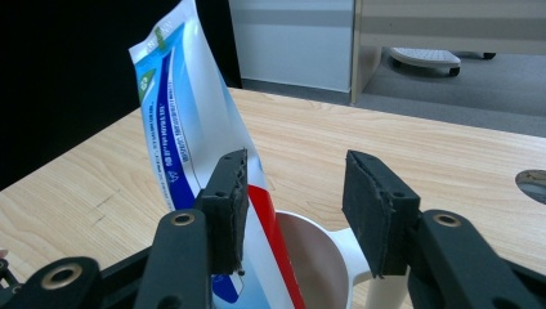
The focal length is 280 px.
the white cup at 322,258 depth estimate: 138mm
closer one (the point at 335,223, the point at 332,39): the point at 335,223
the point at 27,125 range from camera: 1117mm
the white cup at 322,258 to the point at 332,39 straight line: 1424mm
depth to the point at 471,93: 1485mm
